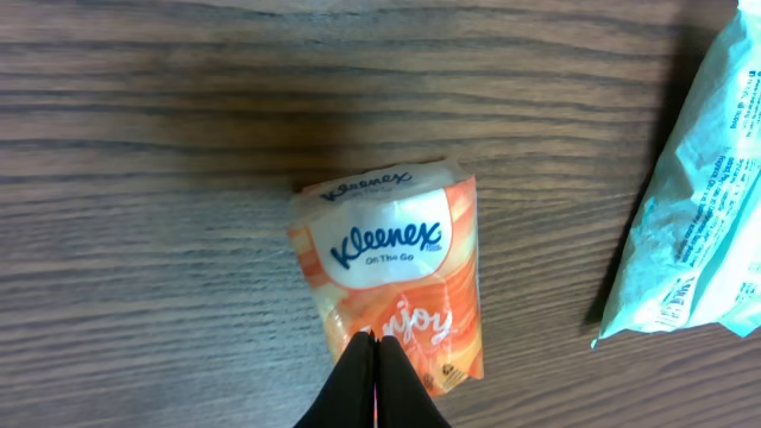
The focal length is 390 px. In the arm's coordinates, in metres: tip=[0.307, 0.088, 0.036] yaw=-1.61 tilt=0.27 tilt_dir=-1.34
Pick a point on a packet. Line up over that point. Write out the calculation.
Packet: at (384, 231)
Where the gripper would land: (346, 273)
Gap right in the image ~ 0.005 m
Gap up in the image ~ 0.027 m
Image right, in the arm's axes = (cos(yaw), sin(yaw)) = (cos(-1.61), sin(-1.61)) = (-0.039, -0.999)
Image up, in the arm's axes = (-sin(yaw), cos(yaw)) = (0.999, -0.039)
Move = gap right * image right + gap up * image up = 0.005 * (-0.039, -0.999) + 0.027 * (0.999, -0.039) = (0.027, -0.006) m
Goal = tip + move = (0.307, 0.088) + (0.027, -0.006) = (0.334, 0.082) m
Length of the move = sqrt(0.027**2 + (-0.006)**2) = 0.028 m
Lined up before moving (within 0.02 m)? 0.028 >= 0.02, so no
